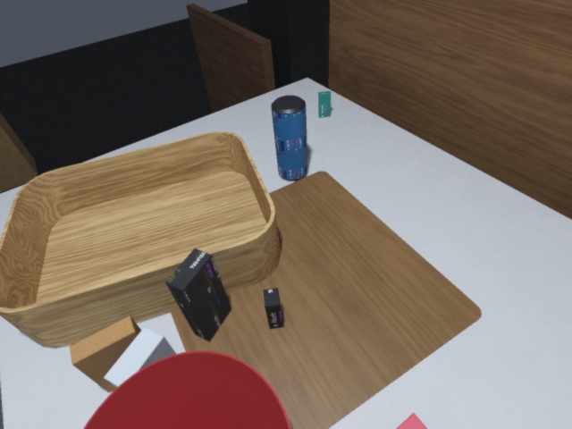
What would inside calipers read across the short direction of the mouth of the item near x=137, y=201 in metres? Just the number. 0.245
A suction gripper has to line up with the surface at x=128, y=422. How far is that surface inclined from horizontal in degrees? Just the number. 60
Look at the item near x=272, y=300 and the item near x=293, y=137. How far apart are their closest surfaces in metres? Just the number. 0.246
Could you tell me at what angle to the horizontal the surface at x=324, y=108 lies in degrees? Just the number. 90
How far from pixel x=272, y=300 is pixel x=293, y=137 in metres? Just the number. 0.267
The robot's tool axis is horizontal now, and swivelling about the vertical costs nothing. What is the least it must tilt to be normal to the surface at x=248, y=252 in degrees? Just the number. 0
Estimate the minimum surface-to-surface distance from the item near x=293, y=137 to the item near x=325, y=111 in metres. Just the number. 0.164
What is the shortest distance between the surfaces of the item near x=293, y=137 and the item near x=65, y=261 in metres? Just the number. 0.049
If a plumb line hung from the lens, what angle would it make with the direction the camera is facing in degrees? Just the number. 45
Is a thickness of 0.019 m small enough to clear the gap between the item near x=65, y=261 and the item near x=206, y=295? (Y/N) N
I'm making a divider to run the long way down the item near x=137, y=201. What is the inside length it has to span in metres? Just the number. 0.325
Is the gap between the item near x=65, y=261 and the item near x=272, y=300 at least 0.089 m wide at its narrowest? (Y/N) N
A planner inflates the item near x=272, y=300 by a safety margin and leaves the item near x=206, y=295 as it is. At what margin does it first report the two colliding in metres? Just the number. 0.047
